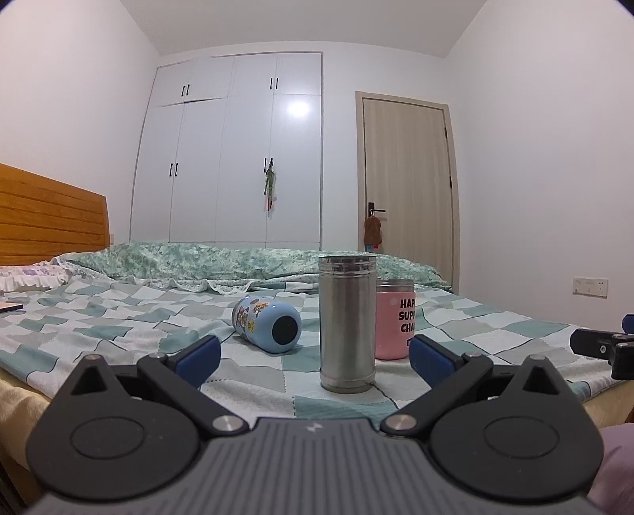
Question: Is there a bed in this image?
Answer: yes

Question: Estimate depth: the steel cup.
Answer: 0.30 metres

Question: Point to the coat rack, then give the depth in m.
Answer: not in this picture

